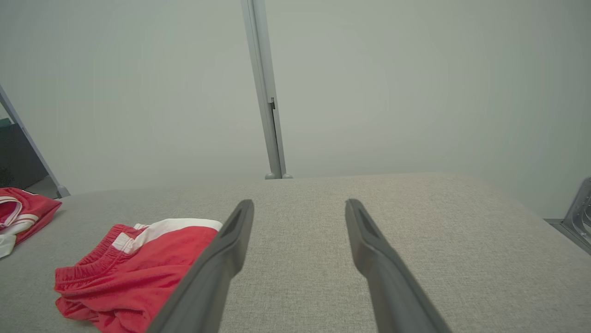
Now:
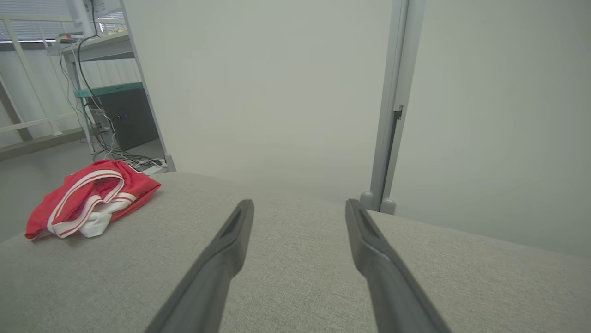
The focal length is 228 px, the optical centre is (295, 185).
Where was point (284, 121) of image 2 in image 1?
[180, 127]
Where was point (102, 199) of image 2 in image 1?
[2, 223]
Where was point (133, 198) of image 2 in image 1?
[35, 218]
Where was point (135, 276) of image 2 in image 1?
[56, 268]
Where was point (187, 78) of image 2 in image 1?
[67, 102]
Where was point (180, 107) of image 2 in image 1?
[65, 133]
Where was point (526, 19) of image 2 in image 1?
[334, 24]
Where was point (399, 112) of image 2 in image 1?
[272, 103]
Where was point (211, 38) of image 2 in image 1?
[87, 60]
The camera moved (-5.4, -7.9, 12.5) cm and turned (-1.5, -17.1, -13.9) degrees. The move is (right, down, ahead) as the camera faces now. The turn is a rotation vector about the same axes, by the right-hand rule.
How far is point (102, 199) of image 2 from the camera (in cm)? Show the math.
Same point in image 1: (2, 223)
Lens distortion: too large to triangulate
Depth ≈ 38.5 cm
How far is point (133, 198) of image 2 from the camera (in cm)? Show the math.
Same point in image 1: (35, 218)
Lens distortion: too large to triangulate
Depth ≈ 41.9 cm
